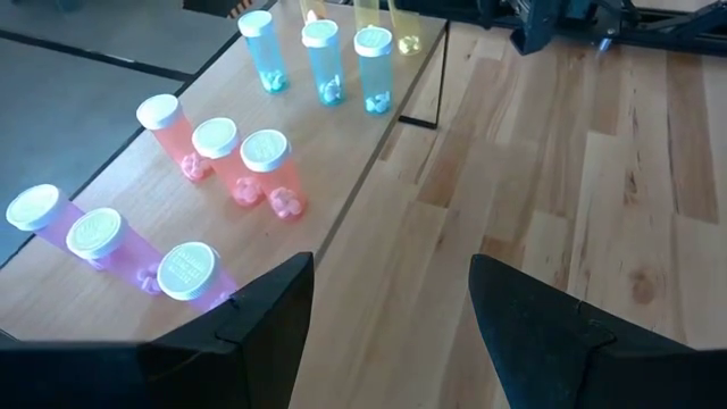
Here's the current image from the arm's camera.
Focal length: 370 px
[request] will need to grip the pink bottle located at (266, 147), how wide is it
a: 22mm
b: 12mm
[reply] a
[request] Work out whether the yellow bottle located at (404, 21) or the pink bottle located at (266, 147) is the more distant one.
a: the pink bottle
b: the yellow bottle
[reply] b
